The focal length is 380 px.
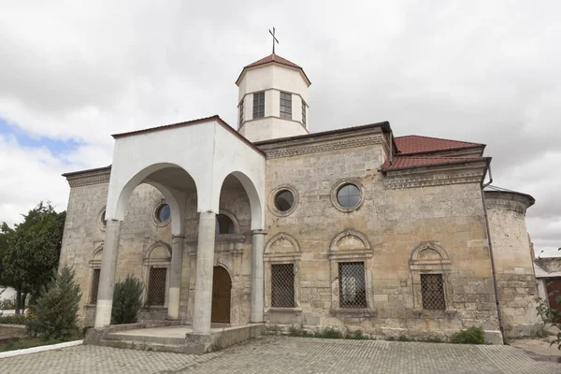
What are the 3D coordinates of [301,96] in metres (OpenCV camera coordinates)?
(0.96, -4.13, 17.33)

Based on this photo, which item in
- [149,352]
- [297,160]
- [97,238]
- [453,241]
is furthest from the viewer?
[97,238]

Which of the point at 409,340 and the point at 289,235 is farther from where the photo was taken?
the point at 289,235

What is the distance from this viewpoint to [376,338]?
1082 centimetres

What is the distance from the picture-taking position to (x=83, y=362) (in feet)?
26.2

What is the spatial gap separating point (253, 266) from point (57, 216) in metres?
11.0

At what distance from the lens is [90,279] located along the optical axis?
15.6 m

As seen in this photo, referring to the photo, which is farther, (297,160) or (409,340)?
(297,160)

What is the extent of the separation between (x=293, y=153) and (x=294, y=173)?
2.38 feet

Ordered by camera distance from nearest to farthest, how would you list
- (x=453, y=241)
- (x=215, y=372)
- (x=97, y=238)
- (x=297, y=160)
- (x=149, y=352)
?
(x=215, y=372)
(x=149, y=352)
(x=453, y=241)
(x=297, y=160)
(x=97, y=238)

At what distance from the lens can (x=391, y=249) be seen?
11344mm

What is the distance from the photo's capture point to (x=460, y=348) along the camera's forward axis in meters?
9.46

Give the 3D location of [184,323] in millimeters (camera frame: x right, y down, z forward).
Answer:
(-3309, 4697, 13055)

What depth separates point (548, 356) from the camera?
8836 mm

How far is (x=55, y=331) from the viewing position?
419 inches

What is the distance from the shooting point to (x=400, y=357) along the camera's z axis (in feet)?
28.0

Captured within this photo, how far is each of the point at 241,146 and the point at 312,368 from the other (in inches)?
274

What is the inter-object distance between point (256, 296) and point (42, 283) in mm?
10712

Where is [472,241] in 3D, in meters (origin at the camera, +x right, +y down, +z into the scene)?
(5.40, 1.54, 10.63)

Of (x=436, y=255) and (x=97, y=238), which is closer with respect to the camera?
(x=436, y=255)

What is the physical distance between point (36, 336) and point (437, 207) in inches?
493

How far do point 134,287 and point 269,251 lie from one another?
464 centimetres

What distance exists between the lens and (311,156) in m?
13.1
